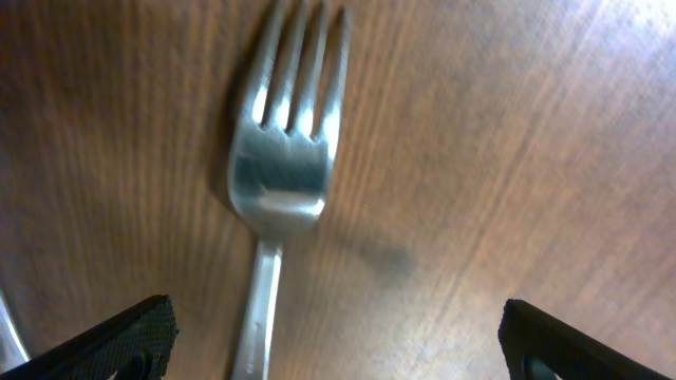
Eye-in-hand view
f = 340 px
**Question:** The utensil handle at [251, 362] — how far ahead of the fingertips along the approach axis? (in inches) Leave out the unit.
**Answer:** 1.4

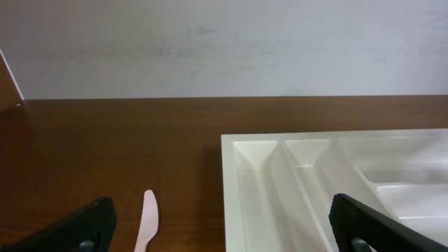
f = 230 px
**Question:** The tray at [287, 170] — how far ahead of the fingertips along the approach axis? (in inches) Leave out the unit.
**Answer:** 7.3

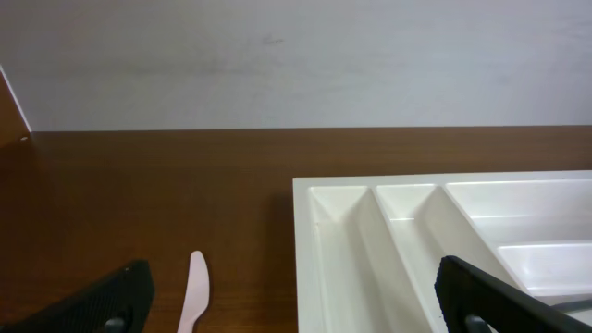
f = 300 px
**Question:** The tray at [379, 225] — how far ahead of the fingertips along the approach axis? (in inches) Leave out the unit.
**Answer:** 7.3

